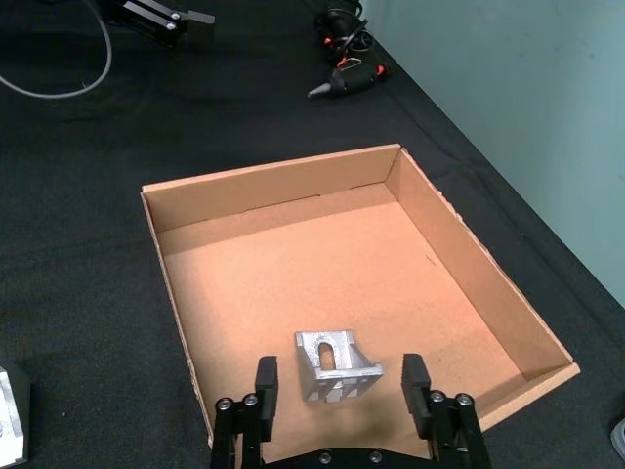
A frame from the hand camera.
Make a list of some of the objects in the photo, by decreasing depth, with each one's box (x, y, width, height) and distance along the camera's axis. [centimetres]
1. cardboard box: [142, 145, 437, 316], 30.1 cm
2. silver metal block: [295, 330, 88, 73], 19.2 cm

